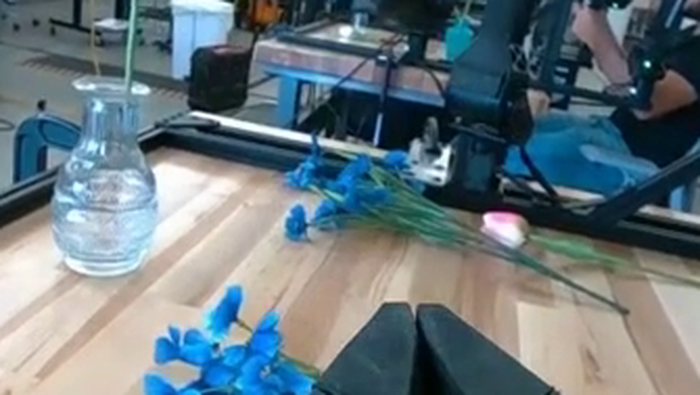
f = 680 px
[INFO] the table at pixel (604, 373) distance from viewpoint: 18.3 inches.
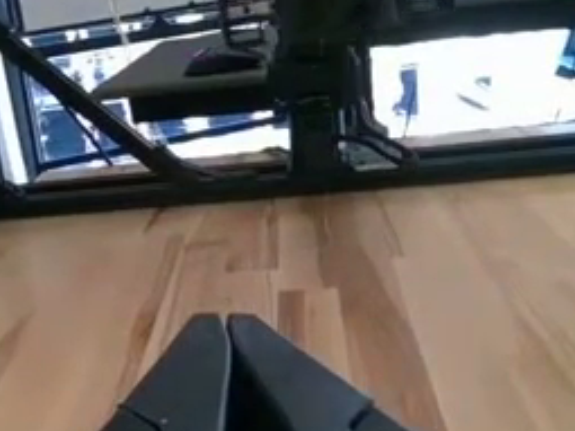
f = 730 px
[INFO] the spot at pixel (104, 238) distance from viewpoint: 27.3 inches.
